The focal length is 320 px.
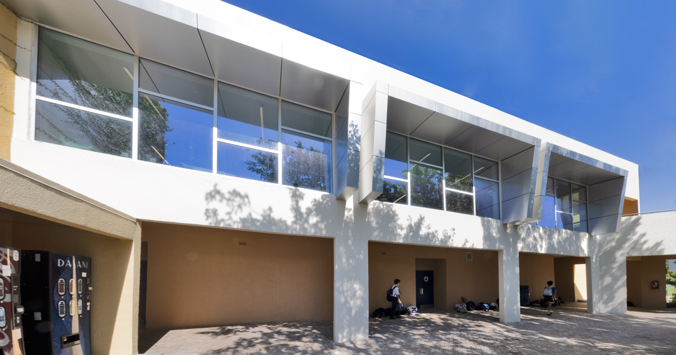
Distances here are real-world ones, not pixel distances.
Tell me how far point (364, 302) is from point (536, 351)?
13.4 feet

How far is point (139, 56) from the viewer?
6973mm

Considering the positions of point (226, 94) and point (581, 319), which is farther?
point (581, 319)

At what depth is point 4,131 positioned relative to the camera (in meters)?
5.36

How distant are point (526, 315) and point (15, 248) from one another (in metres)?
15.1

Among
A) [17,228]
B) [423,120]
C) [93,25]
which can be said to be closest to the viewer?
[17,228]

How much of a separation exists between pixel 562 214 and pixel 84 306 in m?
16.0

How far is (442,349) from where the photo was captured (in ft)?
24.9

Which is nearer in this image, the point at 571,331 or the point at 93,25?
the point at 93,25

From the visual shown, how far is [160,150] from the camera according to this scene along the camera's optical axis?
6.78 m

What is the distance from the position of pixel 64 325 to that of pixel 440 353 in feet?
23.3

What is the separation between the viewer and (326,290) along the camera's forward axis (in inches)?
433

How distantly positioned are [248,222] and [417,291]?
9453mm

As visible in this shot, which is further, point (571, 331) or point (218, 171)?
point (571, 331)

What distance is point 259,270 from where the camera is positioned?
1009 centimetres

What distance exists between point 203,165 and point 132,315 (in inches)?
122

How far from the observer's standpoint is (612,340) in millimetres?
8852

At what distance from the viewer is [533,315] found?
1295 centimetres

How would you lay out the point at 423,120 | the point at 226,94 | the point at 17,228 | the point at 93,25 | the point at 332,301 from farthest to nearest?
the point at 332,301 → the point at 423,120 → the point at 226,94 → the point at 93,25 → the point at 17,228

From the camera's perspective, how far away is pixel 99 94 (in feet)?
21.1

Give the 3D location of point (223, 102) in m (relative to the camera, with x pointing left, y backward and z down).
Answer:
(2.73, -7.76, -1.79)

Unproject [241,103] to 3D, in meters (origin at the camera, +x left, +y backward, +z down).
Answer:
(2.38, -8.02, -1.82)

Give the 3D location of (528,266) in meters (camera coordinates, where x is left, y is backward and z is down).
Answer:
(-9.91, -16.86, 4.64)
